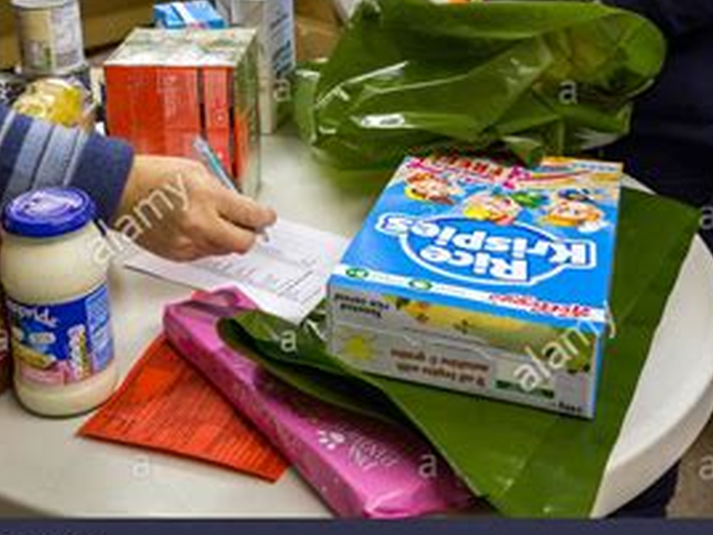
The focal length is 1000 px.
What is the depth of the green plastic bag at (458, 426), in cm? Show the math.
Opposite edges: (220, 324), (660, 321)
Physical span ≈ 31.5 cm
Span in the image = sqrt((660 - 220)^2 + (324 - 321)^2) = 440 px
Depth = focal length * physical span / span in the image = 1000 * 31.5 / 440 = 71.6 cm
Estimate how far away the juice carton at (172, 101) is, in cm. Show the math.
Opposite edges: (247, 29), (248, 195)
Physical span ≈ 17.3 cm
Span in the image = sqrt((248 - 247)^2 + (195 - 29)^2) = 166 px
Depth = focal length * physical span / span in the image = 1000 * 17.3 / 166 = 104.2 cm
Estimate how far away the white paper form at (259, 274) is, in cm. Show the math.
Opposite edges: (122, 243), (316, 306)
Physical span ≈ 19.5 cm
Span in the image = sqrt((316 - 122)^2 + (306 - 243)^2) = 204 px
Depth = focal length * physical span / span in the image = 1000 * 19.5 / 204 = 95.6 cm
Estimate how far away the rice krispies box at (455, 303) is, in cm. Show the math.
Opposite edges: (326, 286), (611, 286)
Physical span ≈ 21.3 cm
Span in the image = 611 - 326 = 285 px
Depth = focal length * physical span / span in the image = 1000 * 21.3 / 285 = 74.7 cm
